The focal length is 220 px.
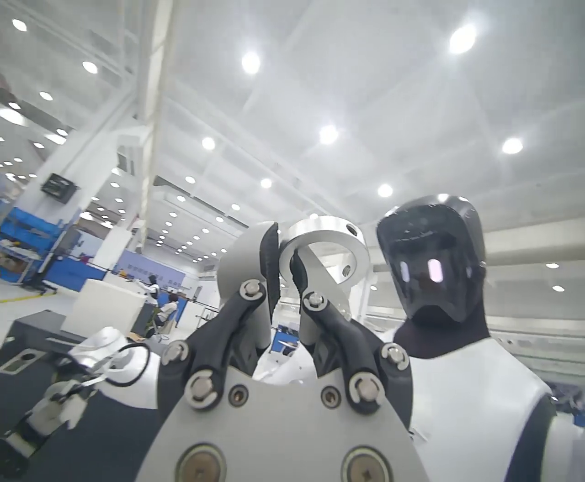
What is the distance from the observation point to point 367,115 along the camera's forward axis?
12.827 ft

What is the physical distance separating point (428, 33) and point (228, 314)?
176.01 inches

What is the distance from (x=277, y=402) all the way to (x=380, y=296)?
8003 millimetres

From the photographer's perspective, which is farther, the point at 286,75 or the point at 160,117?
the point at 160,117

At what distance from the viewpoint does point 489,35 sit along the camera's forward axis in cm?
252.4

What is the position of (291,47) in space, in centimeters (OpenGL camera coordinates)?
(9.7, 320.1, -340.1)

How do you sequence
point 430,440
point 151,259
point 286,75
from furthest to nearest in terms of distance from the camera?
point 151,259, point 286,75, point 430,440

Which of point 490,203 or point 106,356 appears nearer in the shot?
point 106,356

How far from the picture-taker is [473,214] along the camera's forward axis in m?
0.35

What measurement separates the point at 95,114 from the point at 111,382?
22.515 feet

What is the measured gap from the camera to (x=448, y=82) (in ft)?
10.31

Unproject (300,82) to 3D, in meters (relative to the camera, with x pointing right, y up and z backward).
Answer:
(0.262, 2.877, -3.793)

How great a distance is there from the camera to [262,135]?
488.9 cm

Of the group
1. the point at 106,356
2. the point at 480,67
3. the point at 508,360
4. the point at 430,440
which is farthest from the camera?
the point at 480,67

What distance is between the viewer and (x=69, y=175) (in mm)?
4813

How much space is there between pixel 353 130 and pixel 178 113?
403.4 cm

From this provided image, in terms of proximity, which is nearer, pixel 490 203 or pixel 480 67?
pixel 480 67

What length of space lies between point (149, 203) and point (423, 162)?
28.037 ft

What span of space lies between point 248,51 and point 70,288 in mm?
7110

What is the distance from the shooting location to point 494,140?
354.9 centimetres

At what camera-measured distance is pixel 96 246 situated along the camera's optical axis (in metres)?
6.38

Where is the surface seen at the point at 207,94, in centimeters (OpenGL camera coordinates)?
(-164.3, 315.0, -446.6)

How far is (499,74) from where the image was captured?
2.82 m
